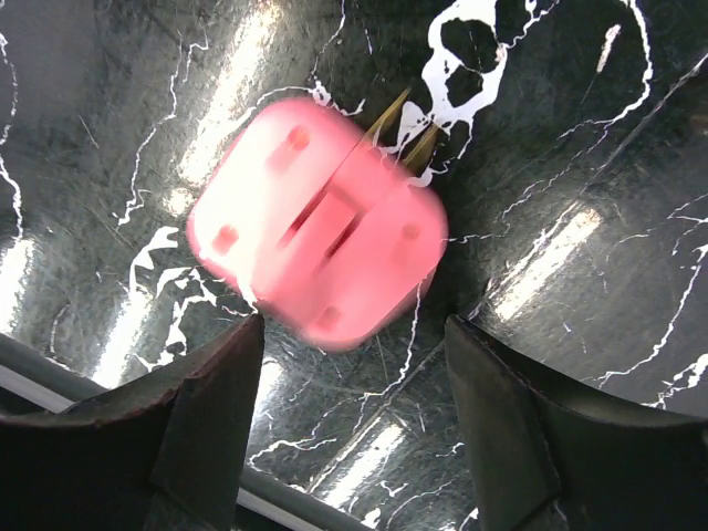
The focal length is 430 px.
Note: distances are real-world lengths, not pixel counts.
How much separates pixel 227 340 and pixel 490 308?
0.283ft

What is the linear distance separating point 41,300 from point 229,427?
10.9 cm

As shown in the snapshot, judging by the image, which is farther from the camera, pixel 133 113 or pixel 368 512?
pixel 368 512

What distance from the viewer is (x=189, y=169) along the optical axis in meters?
0.138

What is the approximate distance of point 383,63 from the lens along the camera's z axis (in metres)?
0.120

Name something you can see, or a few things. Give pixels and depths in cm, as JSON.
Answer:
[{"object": "pink plug", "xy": [321, 238], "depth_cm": 12.4}]

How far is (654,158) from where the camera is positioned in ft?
0.404

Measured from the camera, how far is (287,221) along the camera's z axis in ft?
0.403

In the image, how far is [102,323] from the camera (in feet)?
0.547

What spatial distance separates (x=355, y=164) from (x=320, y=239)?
0.023m

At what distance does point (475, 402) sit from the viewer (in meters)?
0.112

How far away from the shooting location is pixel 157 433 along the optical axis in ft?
0.236

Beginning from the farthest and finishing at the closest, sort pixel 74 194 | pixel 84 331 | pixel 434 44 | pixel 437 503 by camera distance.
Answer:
pixel 437 503 → pixel 84 331 → pixel 74 194 → pixel 434 44

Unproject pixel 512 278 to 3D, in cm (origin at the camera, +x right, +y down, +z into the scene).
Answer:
(5.1, 0.3, 14.3)

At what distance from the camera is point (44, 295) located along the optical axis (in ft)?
0.538

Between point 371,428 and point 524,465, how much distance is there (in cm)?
10.3

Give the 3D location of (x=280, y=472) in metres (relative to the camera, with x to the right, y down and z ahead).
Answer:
(-0.034, 0.090, 0.191)

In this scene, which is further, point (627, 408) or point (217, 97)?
point (217, 97)
